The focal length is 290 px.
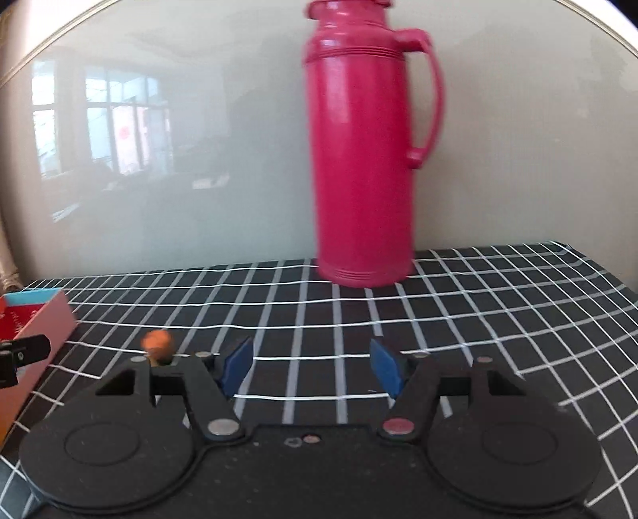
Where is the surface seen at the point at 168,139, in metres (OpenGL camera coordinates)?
(-0.229, 0.209, -0.400)

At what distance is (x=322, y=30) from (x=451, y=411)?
15.40 inches

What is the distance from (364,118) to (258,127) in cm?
18.2

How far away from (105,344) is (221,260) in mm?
246

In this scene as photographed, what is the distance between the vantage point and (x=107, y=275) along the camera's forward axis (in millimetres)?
497

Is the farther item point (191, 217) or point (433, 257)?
point (191, 217)

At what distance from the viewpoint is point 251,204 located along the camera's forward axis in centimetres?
44.3

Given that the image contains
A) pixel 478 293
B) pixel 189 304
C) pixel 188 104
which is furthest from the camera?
pixel 188 104

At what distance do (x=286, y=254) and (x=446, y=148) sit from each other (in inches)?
11.99

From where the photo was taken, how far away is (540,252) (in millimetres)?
397

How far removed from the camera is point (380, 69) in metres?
0.259

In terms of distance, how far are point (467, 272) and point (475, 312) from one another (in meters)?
0.098

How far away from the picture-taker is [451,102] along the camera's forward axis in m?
0.366

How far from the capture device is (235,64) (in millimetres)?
353

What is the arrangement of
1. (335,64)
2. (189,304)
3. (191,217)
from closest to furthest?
(335,64) → (189,304) → (191,217)

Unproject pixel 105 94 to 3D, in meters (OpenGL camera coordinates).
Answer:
(-0.365, 0.312, -0.358)

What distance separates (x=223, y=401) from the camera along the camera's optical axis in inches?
2.59

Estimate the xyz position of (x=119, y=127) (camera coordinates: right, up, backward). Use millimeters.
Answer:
(-331, 247, -387)

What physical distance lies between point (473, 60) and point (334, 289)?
423 mm

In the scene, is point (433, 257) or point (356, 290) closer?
point (356, 290)

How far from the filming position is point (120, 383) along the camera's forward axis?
7.1cm

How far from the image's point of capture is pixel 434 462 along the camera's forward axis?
0.143 feet

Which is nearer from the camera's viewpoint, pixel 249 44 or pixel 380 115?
pixel 380 115
